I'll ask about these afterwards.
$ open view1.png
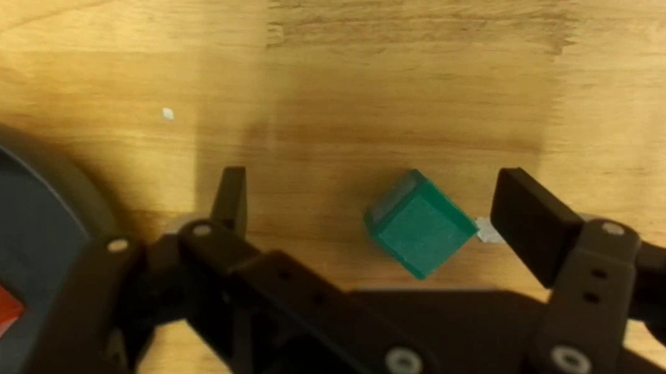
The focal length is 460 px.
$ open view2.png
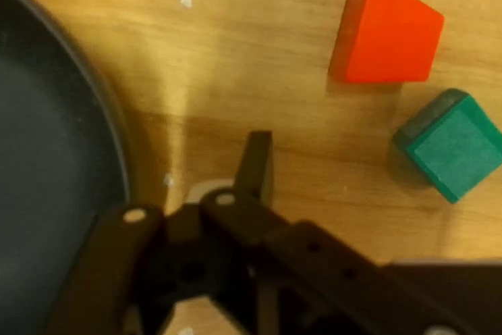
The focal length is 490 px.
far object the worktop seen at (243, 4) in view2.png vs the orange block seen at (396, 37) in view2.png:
The worktop.
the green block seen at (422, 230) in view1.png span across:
38 millimetres.
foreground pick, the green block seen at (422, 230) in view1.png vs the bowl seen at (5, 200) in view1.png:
The green block.
